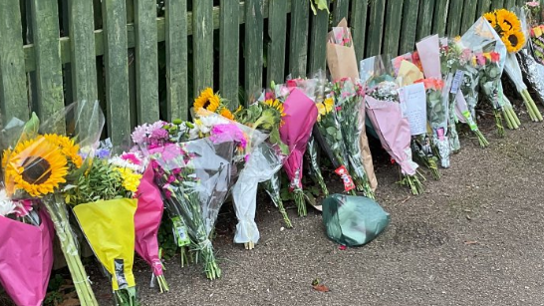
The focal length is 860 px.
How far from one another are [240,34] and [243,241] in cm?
102

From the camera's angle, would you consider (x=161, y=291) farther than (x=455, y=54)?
No

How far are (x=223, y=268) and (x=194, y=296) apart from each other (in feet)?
0.78

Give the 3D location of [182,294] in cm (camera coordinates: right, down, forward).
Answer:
(-35, 56, 343)

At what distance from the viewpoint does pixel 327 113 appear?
13.5ft

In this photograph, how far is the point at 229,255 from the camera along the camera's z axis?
3.72 m

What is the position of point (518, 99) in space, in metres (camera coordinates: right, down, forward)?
(1.66, -0.36, 5.77)

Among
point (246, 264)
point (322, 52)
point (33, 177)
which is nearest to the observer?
point (33, 177)

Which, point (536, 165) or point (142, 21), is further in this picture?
point (536, 165)

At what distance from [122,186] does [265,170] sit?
789 mm

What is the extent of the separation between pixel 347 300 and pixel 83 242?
1092 millimetres

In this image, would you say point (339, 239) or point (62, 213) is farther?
point (339, 239)

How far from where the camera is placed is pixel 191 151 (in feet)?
11.6

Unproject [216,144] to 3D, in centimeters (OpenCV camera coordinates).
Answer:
(-23, -4, 358)

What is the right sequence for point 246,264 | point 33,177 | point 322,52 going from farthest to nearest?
1. point 322,52
2. point 246,264
3. point 33,177

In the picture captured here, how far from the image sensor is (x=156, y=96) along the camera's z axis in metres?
3.65

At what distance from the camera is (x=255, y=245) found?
3.81 metres

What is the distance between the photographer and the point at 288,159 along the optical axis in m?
4.04

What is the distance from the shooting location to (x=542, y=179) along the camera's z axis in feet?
15.1

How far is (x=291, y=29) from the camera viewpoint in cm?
427

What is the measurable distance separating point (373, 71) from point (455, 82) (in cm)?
60

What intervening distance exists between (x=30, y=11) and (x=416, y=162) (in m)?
2.34

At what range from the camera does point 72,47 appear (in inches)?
128
